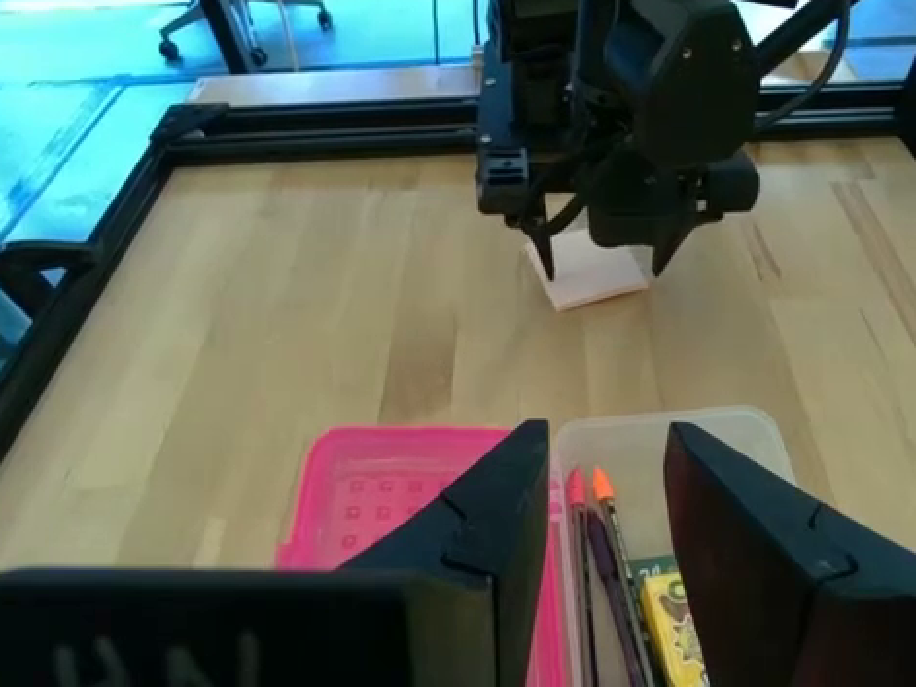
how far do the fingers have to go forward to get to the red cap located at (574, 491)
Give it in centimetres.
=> 22.2
